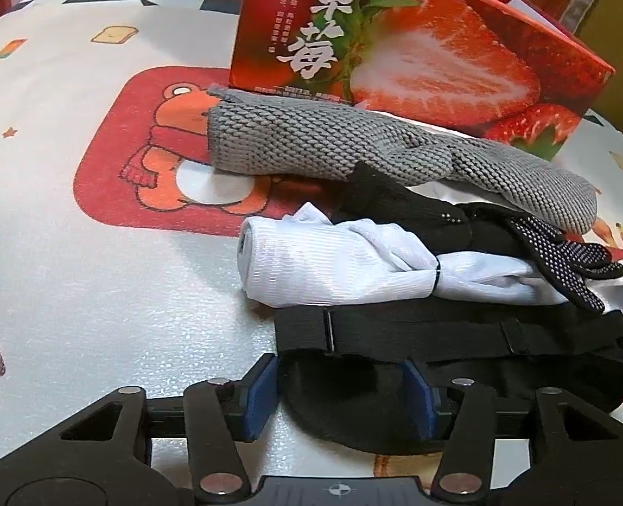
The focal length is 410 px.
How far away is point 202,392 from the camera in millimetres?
95

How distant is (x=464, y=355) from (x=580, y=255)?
3.98 inches

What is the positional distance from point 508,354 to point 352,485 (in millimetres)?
120

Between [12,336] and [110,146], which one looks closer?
[12,336]

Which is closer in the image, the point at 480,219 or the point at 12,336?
the point at 12,336

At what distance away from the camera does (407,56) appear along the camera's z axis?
257 mm

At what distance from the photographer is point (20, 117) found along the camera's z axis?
0.713ft

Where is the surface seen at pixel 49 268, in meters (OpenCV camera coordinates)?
(-0.124, 0.006, 0.162)

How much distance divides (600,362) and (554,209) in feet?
0.43

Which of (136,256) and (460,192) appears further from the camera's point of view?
(460,192)

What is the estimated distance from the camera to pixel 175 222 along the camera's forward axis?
196 mm

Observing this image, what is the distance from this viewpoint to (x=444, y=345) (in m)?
0.15

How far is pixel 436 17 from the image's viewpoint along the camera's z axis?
0.761ft

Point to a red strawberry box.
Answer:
(419, 49)

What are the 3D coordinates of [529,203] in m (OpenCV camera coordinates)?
(0.143, -0.034, 0.239)

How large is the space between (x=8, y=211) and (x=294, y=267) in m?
0.16

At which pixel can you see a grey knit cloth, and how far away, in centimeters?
[375,152], 20.8 centimeters

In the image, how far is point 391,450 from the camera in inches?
5.40

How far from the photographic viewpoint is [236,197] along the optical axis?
21.6cm
